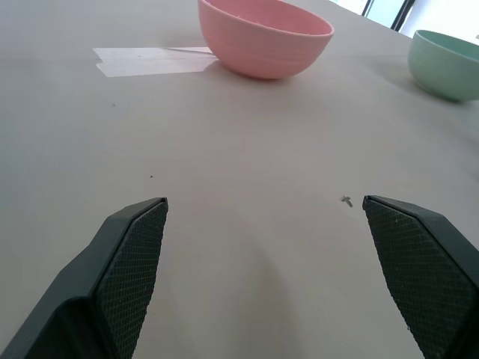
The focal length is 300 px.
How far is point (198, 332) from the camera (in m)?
0.105
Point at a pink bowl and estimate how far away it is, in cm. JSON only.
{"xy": [265, 36], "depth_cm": 24.7}
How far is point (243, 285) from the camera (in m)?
0.129
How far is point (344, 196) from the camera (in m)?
0.191
